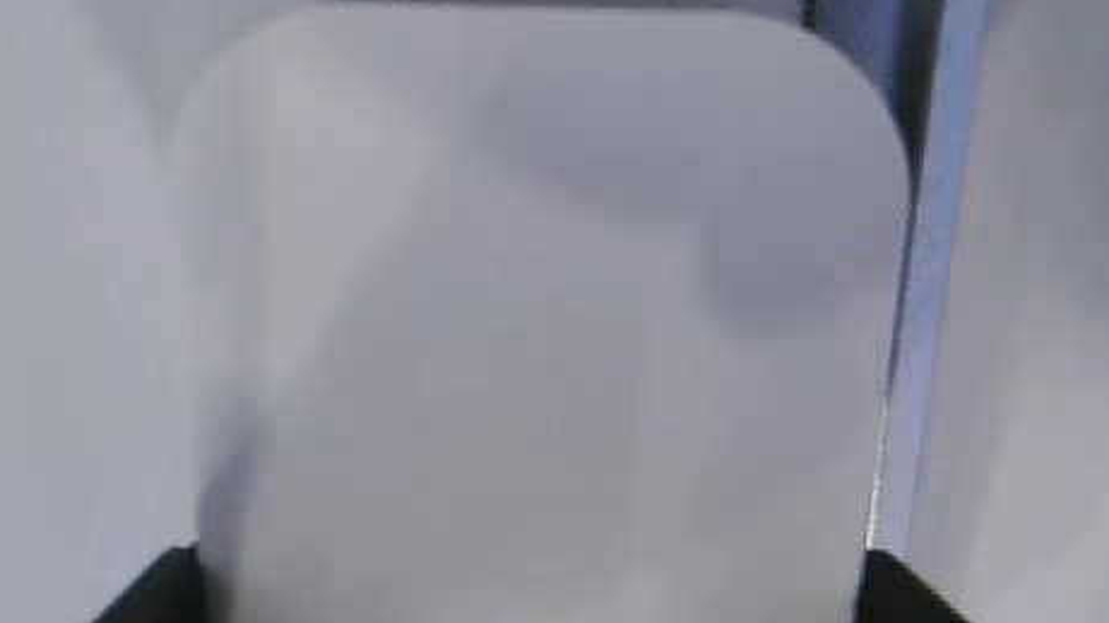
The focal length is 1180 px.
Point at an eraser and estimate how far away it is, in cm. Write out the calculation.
Location: (542, 390)
Endpoints: (200, 497), (867, 497)
Apparent span = 867 - 200 = 667 px
Actual span ~ 6.0 cm
Distance = focal length * actual span / apparent span = 1180 * 6.0 / 667 = 10.6 cm
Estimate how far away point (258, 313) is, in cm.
10.1
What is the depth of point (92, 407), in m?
0.138
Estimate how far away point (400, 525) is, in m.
0.107
